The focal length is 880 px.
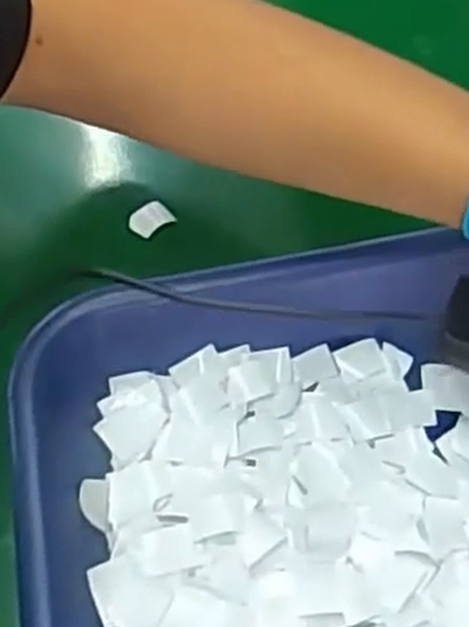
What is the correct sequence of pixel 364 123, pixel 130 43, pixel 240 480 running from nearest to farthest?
pixel 364 123, pixel 130 43, pixel 240 480

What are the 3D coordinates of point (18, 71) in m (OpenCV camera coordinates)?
(-0.074, -0.085, 0.310)

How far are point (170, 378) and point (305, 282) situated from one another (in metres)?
0.064

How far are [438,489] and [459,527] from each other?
15mm

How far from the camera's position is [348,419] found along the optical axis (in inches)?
13.40

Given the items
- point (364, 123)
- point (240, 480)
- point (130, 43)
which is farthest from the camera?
point (240, 480)

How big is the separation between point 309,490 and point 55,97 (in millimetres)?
170

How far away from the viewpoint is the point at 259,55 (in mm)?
285

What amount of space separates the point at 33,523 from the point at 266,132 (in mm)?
151

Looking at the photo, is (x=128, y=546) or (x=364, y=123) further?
(x=128, y=546)

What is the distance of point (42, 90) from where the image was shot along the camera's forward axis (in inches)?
12.50

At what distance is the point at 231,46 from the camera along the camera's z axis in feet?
0.951

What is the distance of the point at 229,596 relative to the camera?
0.998 feet

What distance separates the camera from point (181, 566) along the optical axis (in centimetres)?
31.0

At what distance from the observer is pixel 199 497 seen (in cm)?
32.4

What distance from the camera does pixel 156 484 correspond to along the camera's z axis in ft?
1.077

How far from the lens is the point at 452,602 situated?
0.303 metres

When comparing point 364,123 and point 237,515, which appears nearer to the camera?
point 364,123

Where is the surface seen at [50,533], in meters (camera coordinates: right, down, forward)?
(-0.060, 0.072, 0.306)

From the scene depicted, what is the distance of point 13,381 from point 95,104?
4.04 inches

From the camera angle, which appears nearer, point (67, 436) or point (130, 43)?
point (130, 43)

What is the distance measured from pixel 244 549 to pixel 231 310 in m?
0.090

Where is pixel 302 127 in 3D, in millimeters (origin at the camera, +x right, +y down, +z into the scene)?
(23, -62, 285)
